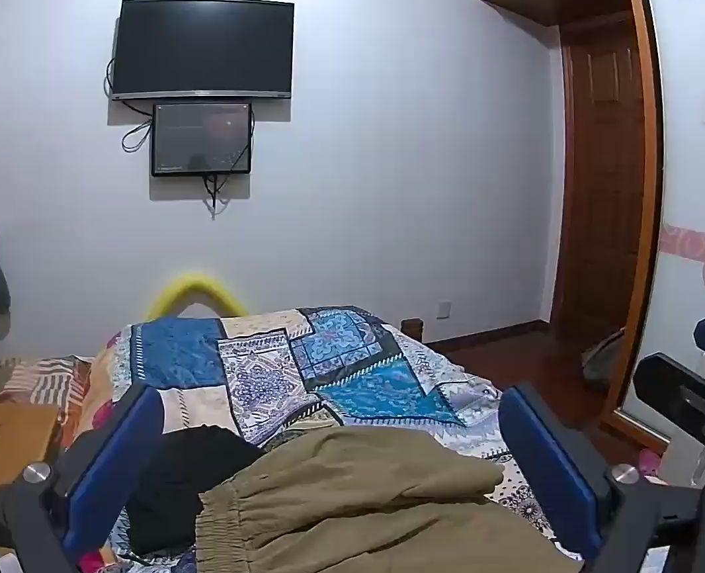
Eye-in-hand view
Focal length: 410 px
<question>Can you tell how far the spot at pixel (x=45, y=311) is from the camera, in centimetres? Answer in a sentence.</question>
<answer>From where the picture was taken, the spot at pixel (x=45, y=311) is about 136.1 cm away.</answer>
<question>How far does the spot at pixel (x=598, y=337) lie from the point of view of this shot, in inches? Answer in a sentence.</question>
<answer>The spot at pixel (x=598, y=337) sits 83.3 in from the camera.</answer>
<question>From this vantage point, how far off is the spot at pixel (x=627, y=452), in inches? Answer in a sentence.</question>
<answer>The camera sees the spot at pixel (x=627, y=452) at a depth of 48.3 in.</answer>
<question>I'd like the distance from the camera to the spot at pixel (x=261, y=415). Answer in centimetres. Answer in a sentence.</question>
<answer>The distance from the camera to the spot at pixel (x=261, y=415) is 76.8 cm.</answer>
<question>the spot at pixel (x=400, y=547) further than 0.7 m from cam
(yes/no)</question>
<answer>No.</answer>
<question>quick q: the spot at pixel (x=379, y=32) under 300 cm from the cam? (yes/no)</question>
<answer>Yes.</answer>
